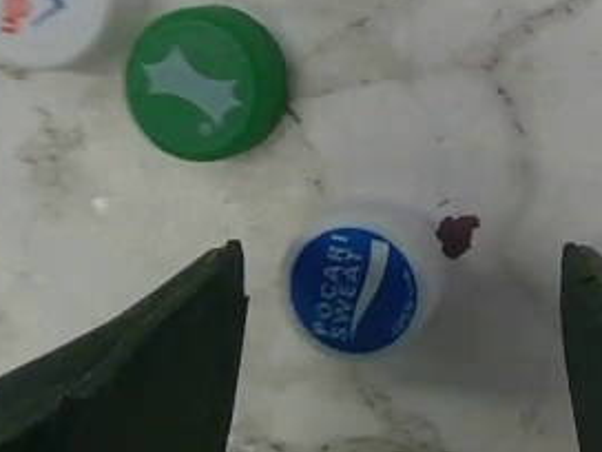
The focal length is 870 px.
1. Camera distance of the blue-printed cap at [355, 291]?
15.7 cm.
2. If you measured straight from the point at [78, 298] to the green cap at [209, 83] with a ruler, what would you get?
6.2 cm.
